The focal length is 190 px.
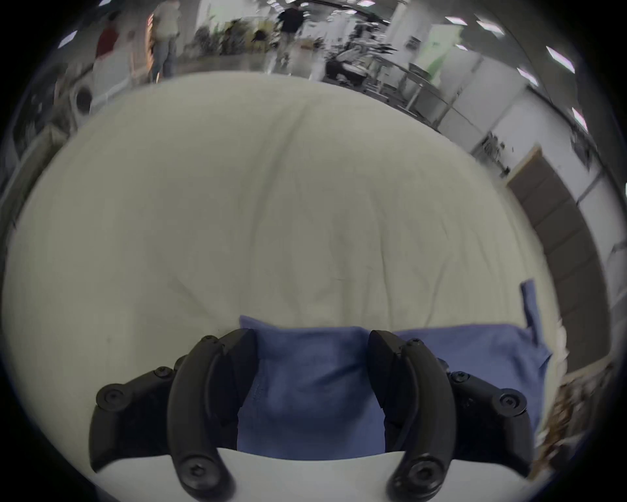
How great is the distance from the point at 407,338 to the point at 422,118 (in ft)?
11.985

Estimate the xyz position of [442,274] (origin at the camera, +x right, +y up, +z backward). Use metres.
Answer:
(0.127, -0.022, -0.153)

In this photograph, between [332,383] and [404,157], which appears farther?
[404,157]

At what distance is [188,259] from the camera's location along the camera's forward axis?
4.04 inches

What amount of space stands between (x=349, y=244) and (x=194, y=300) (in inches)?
4.47

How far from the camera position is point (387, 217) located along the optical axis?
16.4cm

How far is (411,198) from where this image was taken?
193mm

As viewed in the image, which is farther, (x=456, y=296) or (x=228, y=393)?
(x=456, y=296)

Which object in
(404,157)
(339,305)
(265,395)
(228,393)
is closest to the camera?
(228,393)

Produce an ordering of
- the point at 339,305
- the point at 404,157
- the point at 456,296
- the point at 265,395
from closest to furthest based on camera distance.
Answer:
the point at 265,395
the point at 339,305
the point at 456,296
the point at 404,157

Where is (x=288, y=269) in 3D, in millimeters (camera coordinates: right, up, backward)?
(-16, -11, -118)

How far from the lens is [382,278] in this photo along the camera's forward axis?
0.435 feet

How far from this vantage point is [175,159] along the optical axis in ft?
0.442

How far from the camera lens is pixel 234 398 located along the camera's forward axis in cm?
6.6

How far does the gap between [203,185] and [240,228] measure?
5.6 cm

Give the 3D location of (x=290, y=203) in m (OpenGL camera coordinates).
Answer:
(-0.018, 0.038, -0.142)

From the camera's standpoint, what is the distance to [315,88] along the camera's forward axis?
1.020 ft

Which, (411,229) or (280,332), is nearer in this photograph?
(280,332)

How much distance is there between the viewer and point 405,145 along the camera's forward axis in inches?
10.67

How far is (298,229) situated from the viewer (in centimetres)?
13.3

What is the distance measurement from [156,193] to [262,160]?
102 millimetres

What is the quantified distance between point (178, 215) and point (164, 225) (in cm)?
1.3

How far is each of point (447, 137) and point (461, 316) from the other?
3299mm
